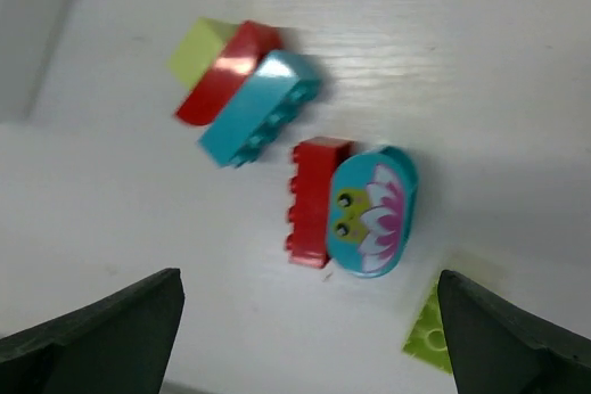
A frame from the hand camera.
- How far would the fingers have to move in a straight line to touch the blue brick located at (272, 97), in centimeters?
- It measures 10.5 cm.
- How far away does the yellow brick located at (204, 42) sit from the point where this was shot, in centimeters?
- Looks like 21.7 cm.
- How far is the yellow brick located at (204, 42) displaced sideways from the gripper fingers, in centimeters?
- Close to 5.5 cm to the left.
